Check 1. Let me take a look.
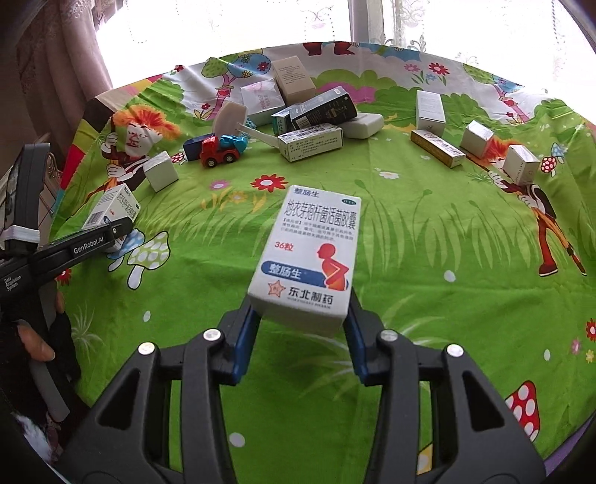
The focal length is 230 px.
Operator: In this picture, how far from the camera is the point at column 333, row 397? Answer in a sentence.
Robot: From where the picture was taken, the point at column 333, row 397 is about 10.2 cm away.
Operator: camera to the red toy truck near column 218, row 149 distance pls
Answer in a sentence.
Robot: From the lens, the red toy truck near column 218, row 149 is about 27.1 cm away.
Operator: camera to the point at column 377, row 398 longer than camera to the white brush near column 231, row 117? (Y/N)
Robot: N
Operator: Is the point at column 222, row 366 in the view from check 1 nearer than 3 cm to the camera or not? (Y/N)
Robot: N
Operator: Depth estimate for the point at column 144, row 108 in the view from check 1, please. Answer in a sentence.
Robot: From the look of it, the point at column 144, row 108 in the view from check 1 is 29.9 cm from the camera.
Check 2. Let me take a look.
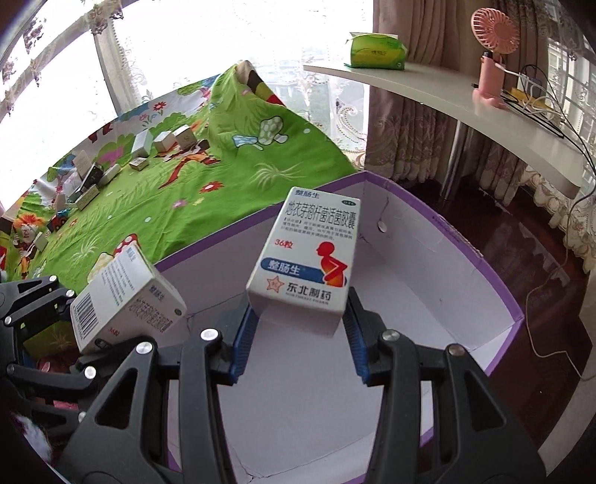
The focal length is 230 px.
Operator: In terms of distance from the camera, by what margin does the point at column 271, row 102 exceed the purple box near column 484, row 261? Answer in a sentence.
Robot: Relative to the purple box near column 484, row 261, the point at column 271, row 102 is further back by 19.1 cm.
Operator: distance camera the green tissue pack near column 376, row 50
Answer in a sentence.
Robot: The green tissue pack near column 376, row 50 appears at a camera distance of 36.8 cm.
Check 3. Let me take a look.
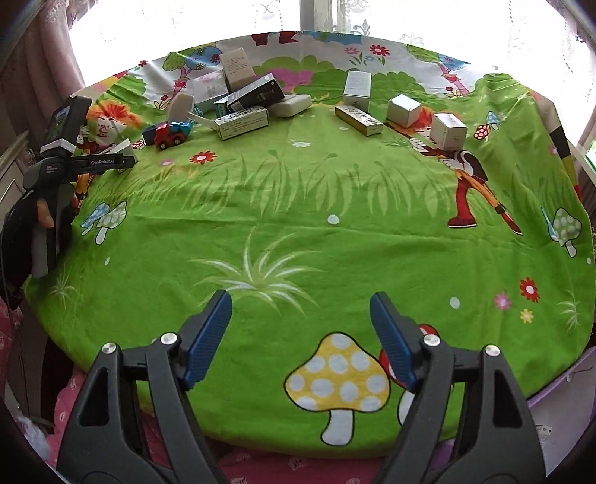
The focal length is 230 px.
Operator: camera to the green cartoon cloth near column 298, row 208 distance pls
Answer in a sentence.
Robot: The z-distance from the camera to the green cartoon cloth near column 298, row 208 is 20.4 cm.
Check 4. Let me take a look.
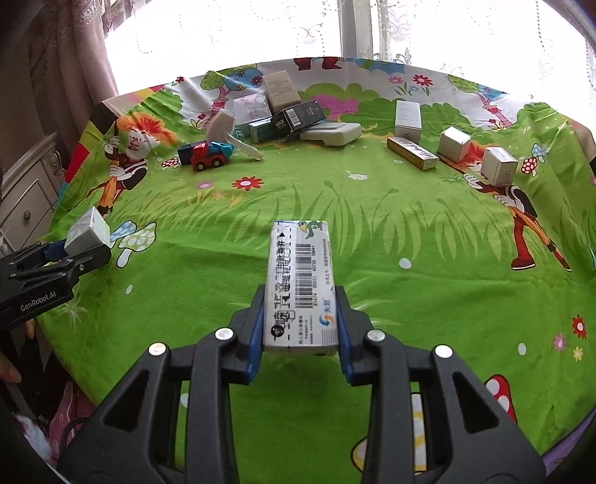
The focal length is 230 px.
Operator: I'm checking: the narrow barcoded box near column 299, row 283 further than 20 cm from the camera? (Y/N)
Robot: N
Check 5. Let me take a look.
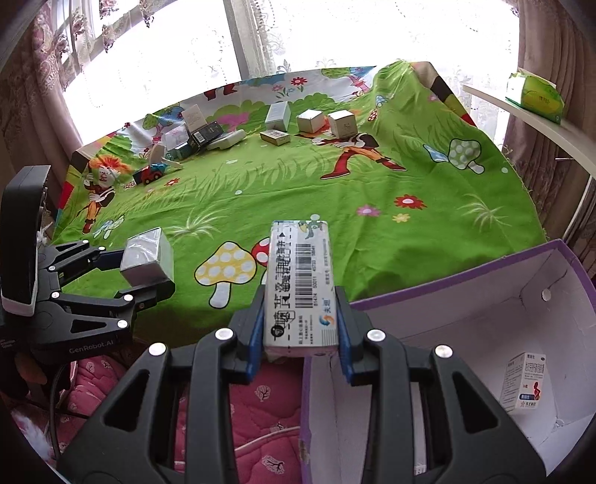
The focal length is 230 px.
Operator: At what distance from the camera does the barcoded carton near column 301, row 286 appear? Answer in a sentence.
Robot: In this image, the depth of the barcoded carton near column 301, row 286 is roughly 10.6 cm.
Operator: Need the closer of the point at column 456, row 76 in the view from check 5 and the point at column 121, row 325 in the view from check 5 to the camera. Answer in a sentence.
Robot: Comparing how far the point at column 456, row 76 in the view from check 5 and the point at column 121, row 325 in the view from check 5 are from the camera, the nearer is the point at column 121, row 325 in the view from check 5.
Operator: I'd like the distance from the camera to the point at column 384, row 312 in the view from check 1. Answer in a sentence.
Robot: The estimated depth of the point at column 384, row 312 in the view from check 1 from the camera is 13.2 cm.
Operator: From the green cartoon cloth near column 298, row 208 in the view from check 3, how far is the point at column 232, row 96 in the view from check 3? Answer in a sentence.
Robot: The estimated distance from the point at column 232, row 96 in the view from check 3 to the green cartoon cloth near column 298, row 208 in the view from check 3 is 24.4 cm.
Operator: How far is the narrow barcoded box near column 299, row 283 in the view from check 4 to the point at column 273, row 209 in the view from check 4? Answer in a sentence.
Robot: The segment joining the narrow barcoded box near column 299, row 283 in the view from check 4 and the point at column 273, row 209 in the view from check 4 has a length of 12.3 cm.
